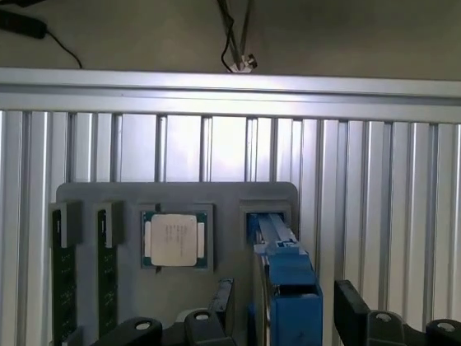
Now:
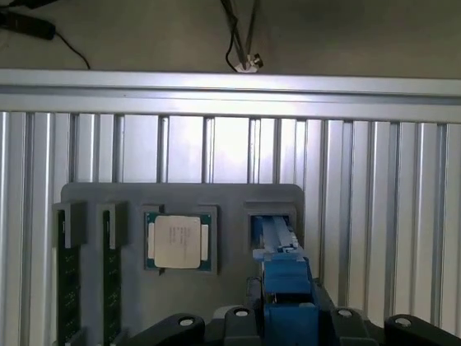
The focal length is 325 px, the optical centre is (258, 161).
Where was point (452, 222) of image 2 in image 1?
[444, 220]
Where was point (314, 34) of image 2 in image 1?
[308, 35]
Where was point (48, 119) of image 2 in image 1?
[45, 118]
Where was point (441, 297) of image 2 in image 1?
[433, 293]
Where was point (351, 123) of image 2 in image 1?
[346, 123]
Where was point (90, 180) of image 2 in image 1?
[88, 180]
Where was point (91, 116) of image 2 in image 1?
[89, 115]
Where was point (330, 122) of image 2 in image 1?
[326, 121]
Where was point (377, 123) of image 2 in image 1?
[371, 123]
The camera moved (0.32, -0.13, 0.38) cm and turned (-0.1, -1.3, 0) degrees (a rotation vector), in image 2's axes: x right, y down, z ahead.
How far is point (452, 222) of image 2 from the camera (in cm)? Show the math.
Same point in image 1: (444, 220)
Lens distortion: small
Without the rotation = (444, 220) rotated by (0.1, 1.3, 0) degrees = (454, 220)
Shift in x = 454 - 452 = 2 px, too small to triangulate
Depth ≈ 27.4 cm
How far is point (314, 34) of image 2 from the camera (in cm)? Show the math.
Same point in image 1: (308, 35)
Lens distortion: small
Without the rotation = (308, 35) rotated by (0.1, 1.3, 0) degrees = (316, 34)
Shift in x = 316 - 314 = 2 px, too small to triangulate
Depth ≈ 114.2 cm
